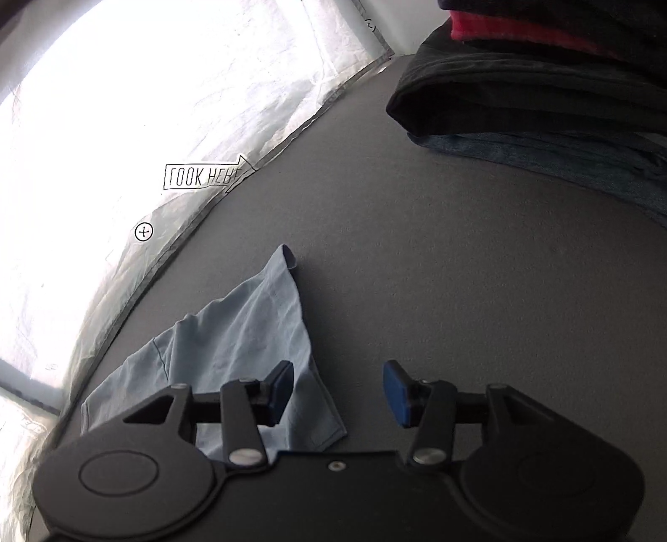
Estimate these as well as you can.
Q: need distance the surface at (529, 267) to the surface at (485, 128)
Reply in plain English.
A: The vector from the surface at (529, 267) to the surface at (485, 128) has a length of 9.7cm.
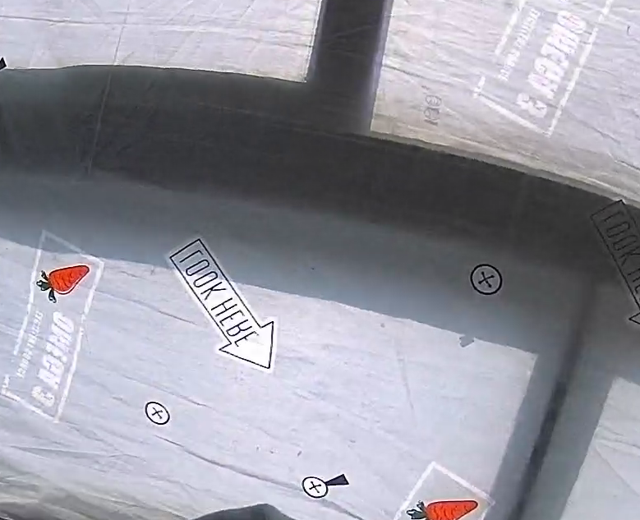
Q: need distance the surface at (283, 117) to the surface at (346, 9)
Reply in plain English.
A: The vector from the surface at (283, 117) to the surface at (346, 9) has a length of 12.3cm.
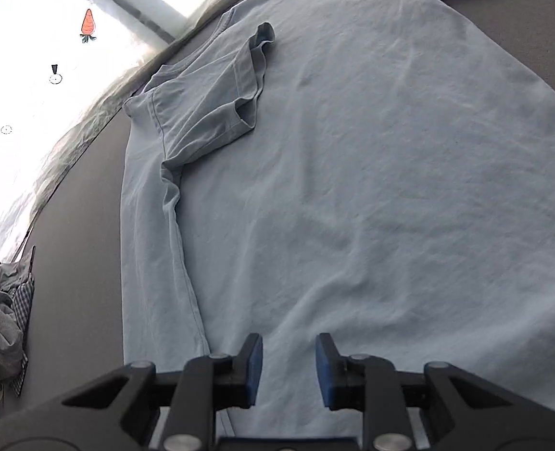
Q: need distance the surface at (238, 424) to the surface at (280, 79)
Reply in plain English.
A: The vector from the surface at (238, 424) to the surface at (280, 79) has a length of 30.0cm.
